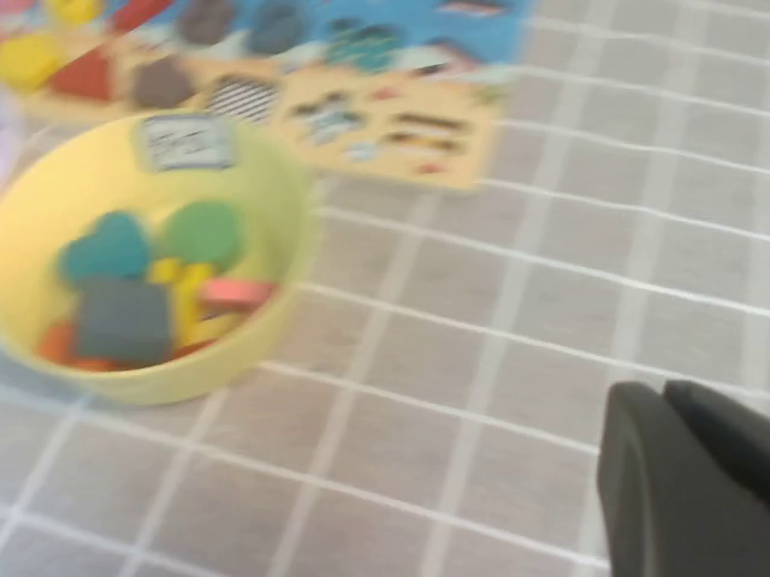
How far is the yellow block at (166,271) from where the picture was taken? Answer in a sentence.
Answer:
I'd say 29.2 centimeters.
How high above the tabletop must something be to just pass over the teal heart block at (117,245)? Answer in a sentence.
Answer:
Its top is 2.7 centimeters up.
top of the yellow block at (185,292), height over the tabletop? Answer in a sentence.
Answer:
Its top is 2.3 centimeters up.
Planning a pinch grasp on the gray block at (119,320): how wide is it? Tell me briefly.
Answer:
About 3.1 centimeters.
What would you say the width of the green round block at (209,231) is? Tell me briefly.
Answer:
Somewhere near 3.4 centimeters.
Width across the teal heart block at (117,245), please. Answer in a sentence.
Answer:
It measures about 3.4 centimeters.
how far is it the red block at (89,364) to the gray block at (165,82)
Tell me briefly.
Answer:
Around 16.7 centimeters.
